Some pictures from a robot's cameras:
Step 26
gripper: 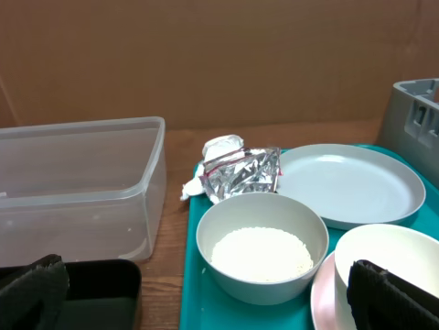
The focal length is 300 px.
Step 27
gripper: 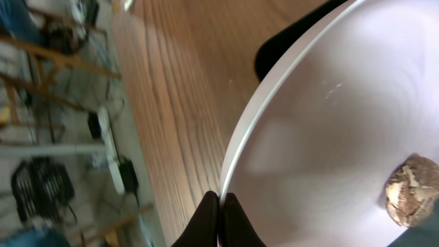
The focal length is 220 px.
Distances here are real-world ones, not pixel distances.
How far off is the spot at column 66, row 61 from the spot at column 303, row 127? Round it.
About 64 inches.
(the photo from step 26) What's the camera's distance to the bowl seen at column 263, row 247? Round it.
About 12 inches.
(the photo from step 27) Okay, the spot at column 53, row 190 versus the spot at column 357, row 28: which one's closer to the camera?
The spot at column 357, row 28.
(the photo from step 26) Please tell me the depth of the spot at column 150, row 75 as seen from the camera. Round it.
About 23 inches.
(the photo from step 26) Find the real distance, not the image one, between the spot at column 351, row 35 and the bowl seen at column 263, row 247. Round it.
About 17 inches.
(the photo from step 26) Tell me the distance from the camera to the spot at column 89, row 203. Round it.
About 10 inches.
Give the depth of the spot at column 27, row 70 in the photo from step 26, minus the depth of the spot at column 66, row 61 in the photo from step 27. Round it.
-30 inches.
